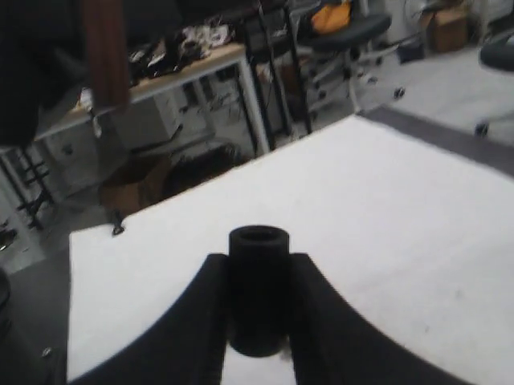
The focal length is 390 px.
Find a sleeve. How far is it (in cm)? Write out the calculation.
Location: (257, 305)
Endpoints: (258, 225), (260, 357)
Size in the image = √((260 − 258)² + (357 − 225)²) = 132 px
Real size ≈ 3.5 cm
Depth = focal length × real size / size in the image = 390 × 3.5 / 132 = 10.3 cm
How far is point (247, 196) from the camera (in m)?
0.684
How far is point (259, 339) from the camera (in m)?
0.107
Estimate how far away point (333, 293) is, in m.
0.094
